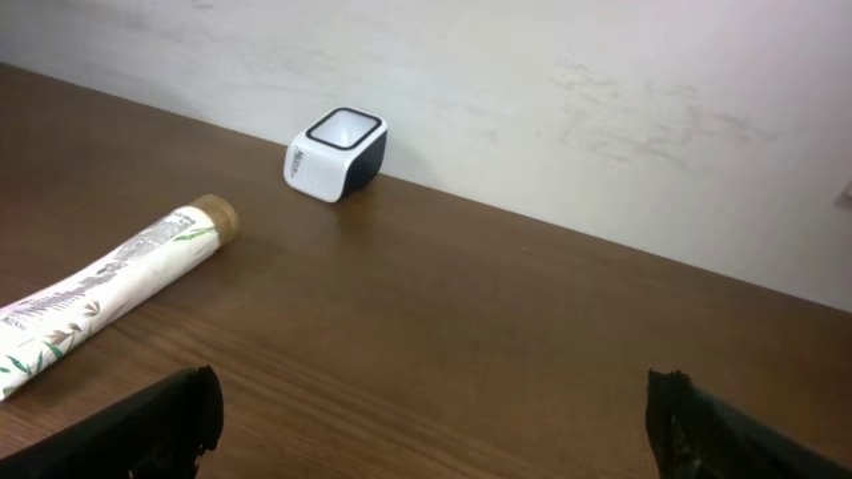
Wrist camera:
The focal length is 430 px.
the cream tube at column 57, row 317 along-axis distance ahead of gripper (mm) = 152
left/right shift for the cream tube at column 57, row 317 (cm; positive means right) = -23.2
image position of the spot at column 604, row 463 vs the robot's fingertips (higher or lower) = lower
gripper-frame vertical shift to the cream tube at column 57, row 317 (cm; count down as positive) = 8.7
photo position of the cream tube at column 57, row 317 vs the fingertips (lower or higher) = higher
